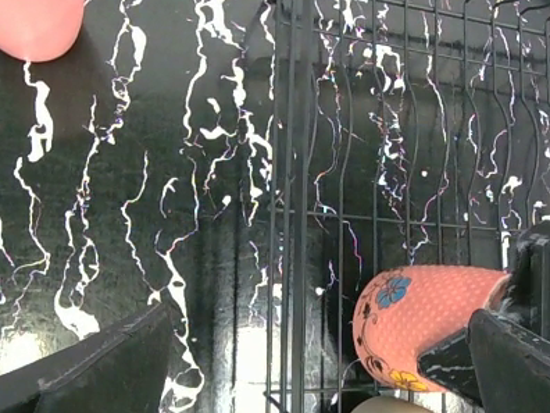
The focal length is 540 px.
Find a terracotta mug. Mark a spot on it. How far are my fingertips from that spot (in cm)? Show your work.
Where the fingertips would meet: at (322, 321), depth ≈ 14.9 cm
Terracotta mug: at (413, 308), depth ≈ 31.5 cm
Ahead = object depth - fingertip depth = 31.5 - 14.9 = 16.6 cm
Right of the fingertips ≈ 5.0 cm
Down from the fingertips ≈ 1.4 cm
Total distance = sqrt(ahead^2 + right^2 + down^2) = sqrt(16.6^2 + 5.0^2 + 1.4^2) = 17.4 cm
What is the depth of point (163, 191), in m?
0.359
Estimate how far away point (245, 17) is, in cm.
39.3
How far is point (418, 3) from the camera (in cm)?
44.2
